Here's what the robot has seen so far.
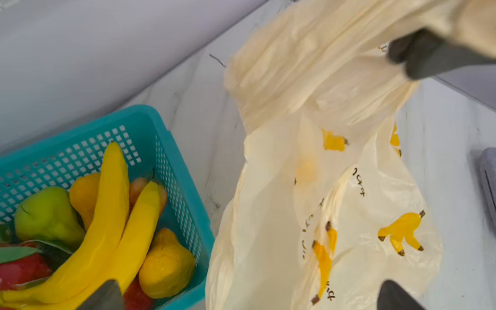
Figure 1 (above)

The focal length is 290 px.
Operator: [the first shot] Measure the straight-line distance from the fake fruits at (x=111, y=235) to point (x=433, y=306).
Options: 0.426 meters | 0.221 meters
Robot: 0.426 meters
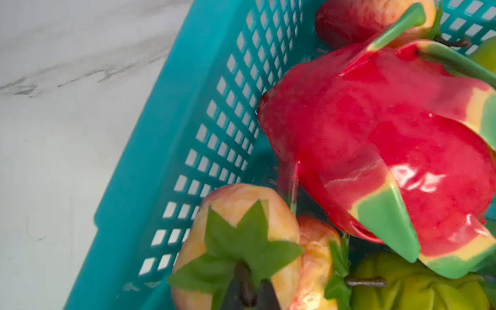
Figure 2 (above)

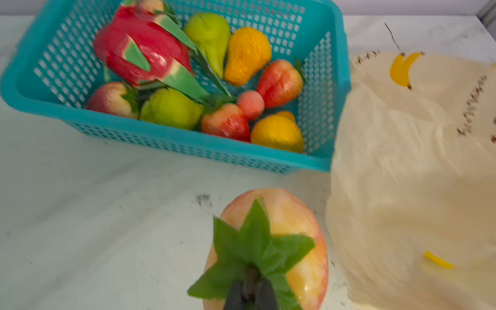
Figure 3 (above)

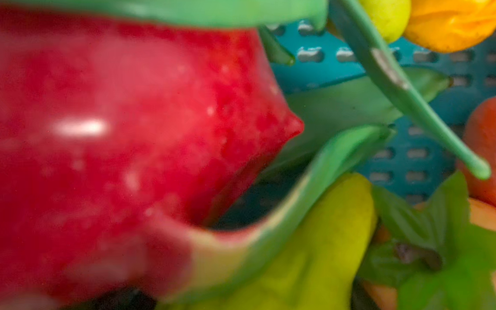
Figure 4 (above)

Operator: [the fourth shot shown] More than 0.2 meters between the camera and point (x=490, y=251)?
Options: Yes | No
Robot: No
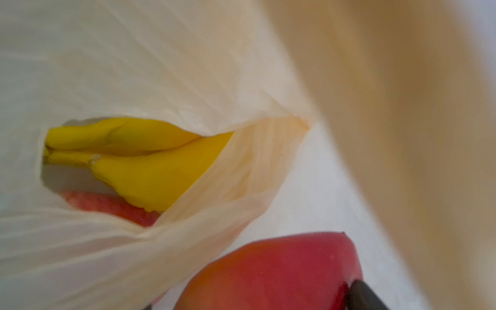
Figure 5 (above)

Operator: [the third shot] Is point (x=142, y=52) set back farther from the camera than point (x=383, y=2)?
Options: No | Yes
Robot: No
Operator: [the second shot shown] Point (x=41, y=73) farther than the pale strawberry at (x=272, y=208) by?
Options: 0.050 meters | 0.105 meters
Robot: 0.105 meters
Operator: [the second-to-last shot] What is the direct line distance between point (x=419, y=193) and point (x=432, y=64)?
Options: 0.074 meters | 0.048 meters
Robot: 0.048 meters
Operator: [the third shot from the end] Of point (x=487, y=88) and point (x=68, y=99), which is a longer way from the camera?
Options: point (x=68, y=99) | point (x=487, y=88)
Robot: point (x=68, y=99)
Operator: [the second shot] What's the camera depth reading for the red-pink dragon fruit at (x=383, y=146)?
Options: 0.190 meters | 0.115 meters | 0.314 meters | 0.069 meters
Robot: 0.115 meters
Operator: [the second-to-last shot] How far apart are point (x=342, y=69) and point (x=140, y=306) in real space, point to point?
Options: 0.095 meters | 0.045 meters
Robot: 0.095 meters
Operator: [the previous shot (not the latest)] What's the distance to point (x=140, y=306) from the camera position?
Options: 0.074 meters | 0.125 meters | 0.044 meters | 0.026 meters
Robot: 0.074 meters
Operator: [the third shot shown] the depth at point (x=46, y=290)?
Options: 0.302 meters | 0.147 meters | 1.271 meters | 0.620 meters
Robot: 0.302 meters
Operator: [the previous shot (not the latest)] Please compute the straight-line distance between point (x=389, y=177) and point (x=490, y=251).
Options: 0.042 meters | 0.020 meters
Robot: 0.042 meters
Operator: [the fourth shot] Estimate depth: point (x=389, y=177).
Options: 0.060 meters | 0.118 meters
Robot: 0.118 meters
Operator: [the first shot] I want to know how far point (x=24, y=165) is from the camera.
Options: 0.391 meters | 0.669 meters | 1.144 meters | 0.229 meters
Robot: 0.391 meters
